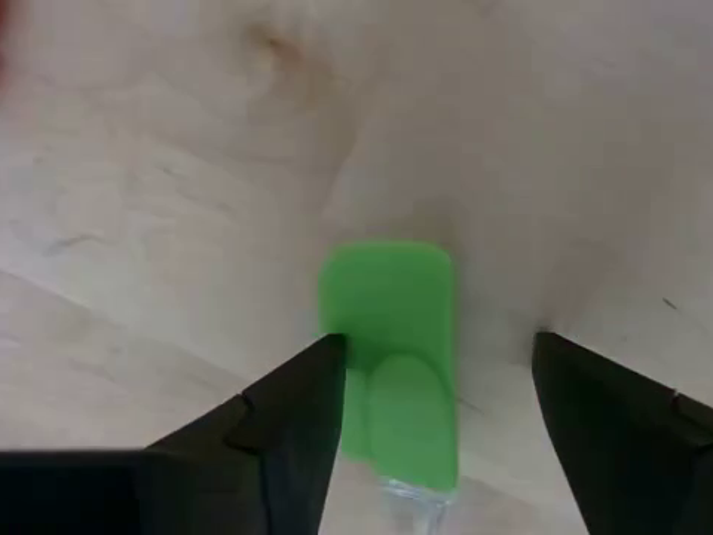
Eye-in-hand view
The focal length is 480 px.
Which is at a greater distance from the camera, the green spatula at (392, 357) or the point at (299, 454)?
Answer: The green spatula at (392, 357)
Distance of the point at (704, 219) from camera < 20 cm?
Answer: Yep
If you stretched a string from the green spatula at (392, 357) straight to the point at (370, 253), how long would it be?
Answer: 2.3 cm
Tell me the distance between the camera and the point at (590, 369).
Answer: 8.1 cm
